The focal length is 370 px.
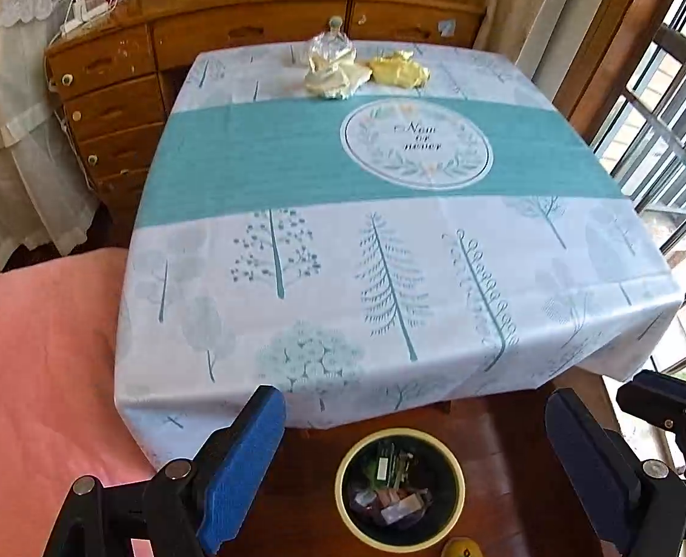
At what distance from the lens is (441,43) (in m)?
0.802

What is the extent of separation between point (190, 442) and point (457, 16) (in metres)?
1.004

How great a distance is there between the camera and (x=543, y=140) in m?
0.488

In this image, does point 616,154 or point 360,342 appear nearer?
point 360,342

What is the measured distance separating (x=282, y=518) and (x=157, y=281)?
0.679 metres

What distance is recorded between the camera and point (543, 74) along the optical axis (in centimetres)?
74.7

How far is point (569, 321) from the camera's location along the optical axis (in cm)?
31.6

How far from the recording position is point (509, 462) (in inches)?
31.85

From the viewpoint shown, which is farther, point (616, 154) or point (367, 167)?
point (616, 154)

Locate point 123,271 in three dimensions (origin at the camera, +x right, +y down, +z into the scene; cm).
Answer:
(-32.5, -1.4, 47.9)

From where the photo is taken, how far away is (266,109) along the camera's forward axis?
0.487m

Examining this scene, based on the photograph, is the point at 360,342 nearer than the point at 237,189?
Yes

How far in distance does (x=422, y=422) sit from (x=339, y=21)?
1.007m

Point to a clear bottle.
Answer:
(331,42)

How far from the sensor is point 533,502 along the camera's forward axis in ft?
2.439

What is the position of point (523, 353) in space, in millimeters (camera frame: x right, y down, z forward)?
(172, 73, 325)

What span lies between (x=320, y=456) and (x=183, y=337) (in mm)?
643

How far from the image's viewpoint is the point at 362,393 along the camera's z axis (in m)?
0.325
